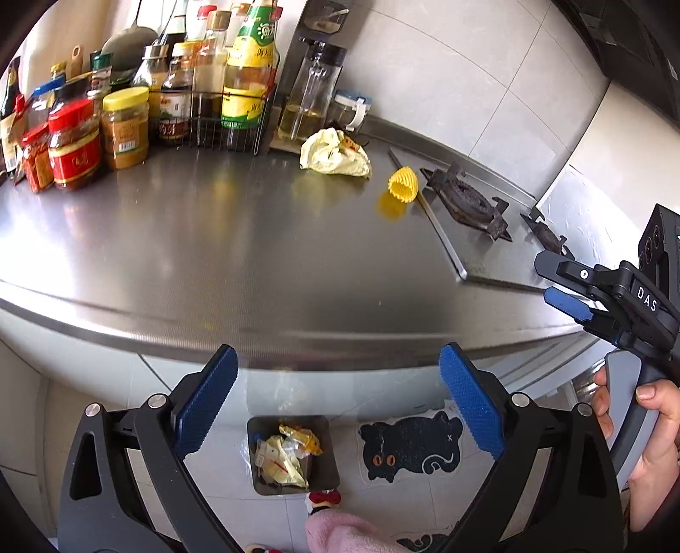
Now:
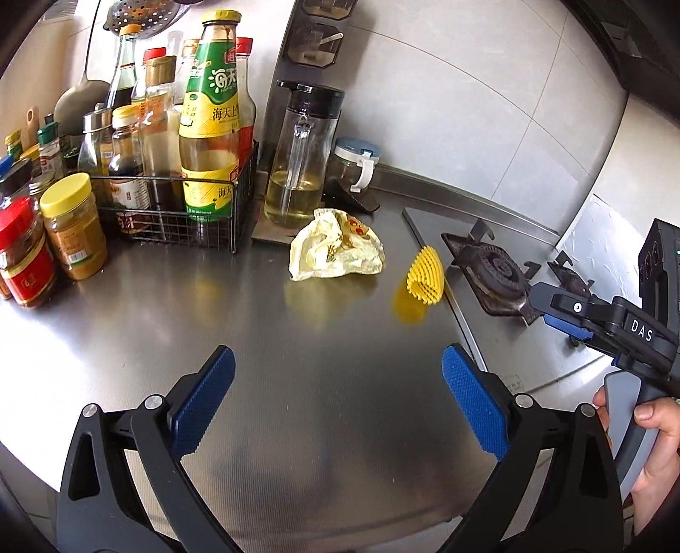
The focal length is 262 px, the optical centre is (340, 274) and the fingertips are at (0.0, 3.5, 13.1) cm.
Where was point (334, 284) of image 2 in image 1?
[331, 182]
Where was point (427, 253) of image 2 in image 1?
[406, 169]
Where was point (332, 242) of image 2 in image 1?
[332, 148]
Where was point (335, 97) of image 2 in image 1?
[341, 52]
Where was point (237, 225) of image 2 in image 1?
[260, 135]
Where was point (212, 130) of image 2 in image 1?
[255, 62]
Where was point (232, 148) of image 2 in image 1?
[264, 79]
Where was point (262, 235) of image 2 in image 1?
[277, 146]
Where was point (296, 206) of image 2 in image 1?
[303, 133]
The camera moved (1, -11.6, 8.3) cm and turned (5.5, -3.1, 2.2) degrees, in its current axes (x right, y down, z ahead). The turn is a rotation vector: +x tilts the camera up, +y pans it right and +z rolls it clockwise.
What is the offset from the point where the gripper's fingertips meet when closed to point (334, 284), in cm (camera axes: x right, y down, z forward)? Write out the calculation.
Same point in image 1: (331, 182)
Lens distortion: too large to triangulate
Estimated depth ~ 30.7 cm
Right of the camera = (x - centre x) * depth / focal length = (334 - 340) * 30.7 / 262 = -0.7 cm
Down from the camera = (y - centre y) * depth / focal length = (284 - 274) * 30.7 / 262 = 1.2 cm
From the fingertips = (right, down, depth) - fingertips = (-0.7, 1.2, 30.7) - (0.0, 3.5, 13.1) = (-0.7, -2.3, 17.6) cm
Would closing now pinch that exact spot? no
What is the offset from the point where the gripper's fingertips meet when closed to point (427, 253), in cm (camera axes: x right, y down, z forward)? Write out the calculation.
Same point in image 1: (406, 169)
Lens distortion: too large to triangulate
Estimated depth ~ 34.1 cm
Right of the camera ~ 11.8 cm
Down from the camera ~ -2.8 cm
From the fingertips = (right, down, depth) - fingertips = (11.8, -2.8, 34.1) - (0.0, 3.5, 13.1) = (11.8, -6.3, 21.0) cm
Would closing now pinch that exact spot? no
